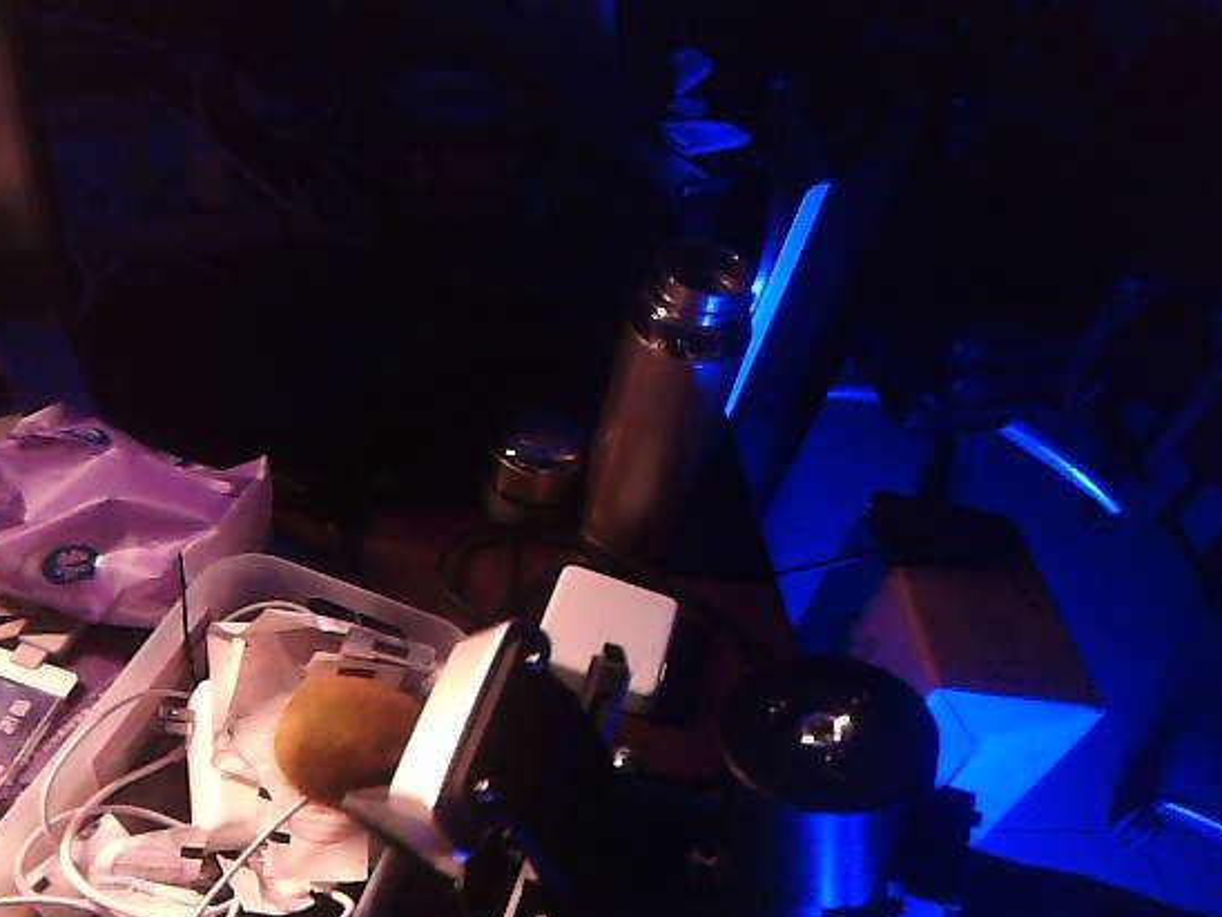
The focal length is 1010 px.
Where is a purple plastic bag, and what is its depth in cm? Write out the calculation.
Pixel: (79, 518)
Endpoints: (87, 618), (133, 441)
Span in the image = sqrt((133 - 87)**2 + (618 - 441)**2) = 183 px
Actual span ~ 9.8 cm
Depth = focal length * actual span / span in the image = 1010 * 9.8 / 183 = 54.1 cm
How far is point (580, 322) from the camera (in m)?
0.870
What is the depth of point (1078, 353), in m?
1.644
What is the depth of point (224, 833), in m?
0.460
